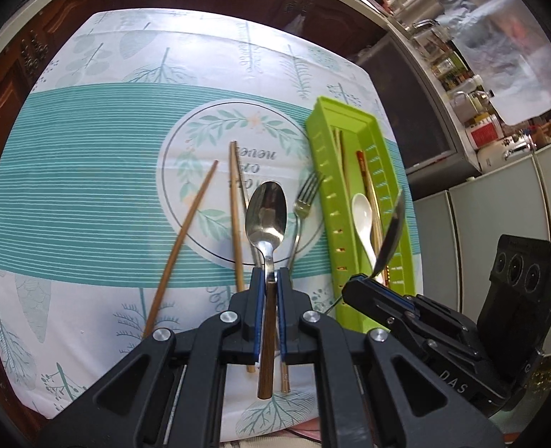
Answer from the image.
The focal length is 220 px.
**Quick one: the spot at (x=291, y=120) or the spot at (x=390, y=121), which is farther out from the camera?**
spot at (x=390, y=121)

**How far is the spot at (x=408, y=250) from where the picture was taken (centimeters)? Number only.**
25.6

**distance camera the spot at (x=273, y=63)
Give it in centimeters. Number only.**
28.7

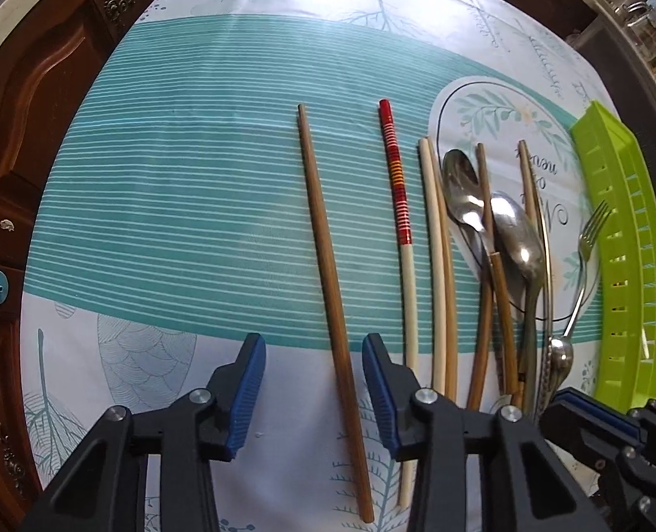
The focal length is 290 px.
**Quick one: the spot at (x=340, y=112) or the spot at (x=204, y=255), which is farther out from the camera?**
spot at (x=340, y=112)

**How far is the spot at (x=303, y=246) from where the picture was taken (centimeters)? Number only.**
14.0

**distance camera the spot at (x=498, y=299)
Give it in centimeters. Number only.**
14.2

